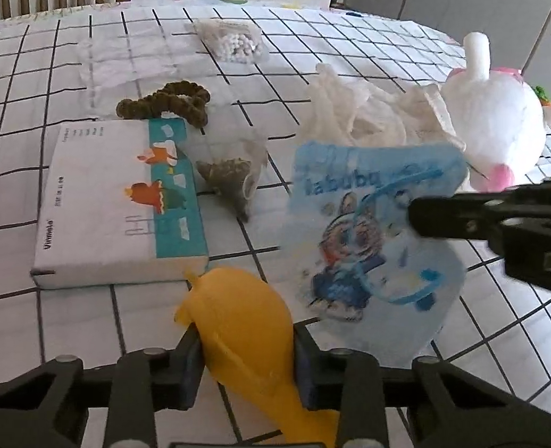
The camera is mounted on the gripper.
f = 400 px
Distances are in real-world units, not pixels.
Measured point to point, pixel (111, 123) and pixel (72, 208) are 76 millimeters apart.
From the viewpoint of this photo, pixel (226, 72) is 338 millimeters away.
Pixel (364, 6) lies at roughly 2623 millimeters from the camera.
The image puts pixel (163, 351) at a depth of 99 millimeters.
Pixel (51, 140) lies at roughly 239 millimeters from the camera.
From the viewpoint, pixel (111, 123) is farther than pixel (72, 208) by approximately 51 millimeters.
